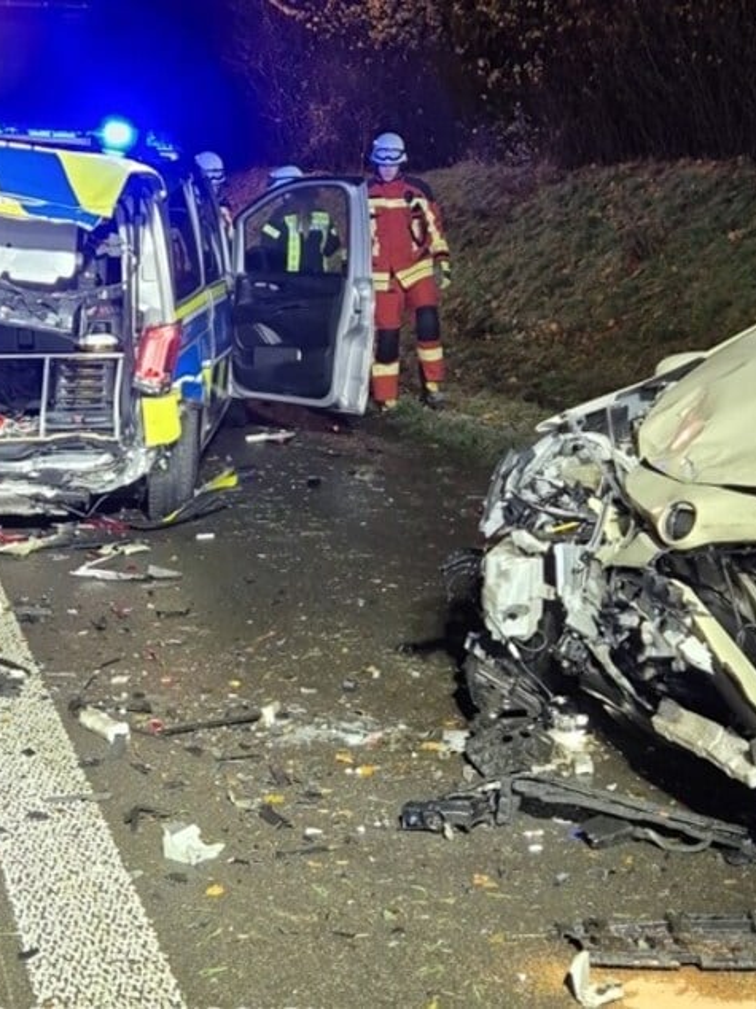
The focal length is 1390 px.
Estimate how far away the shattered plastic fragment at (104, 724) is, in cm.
461.3
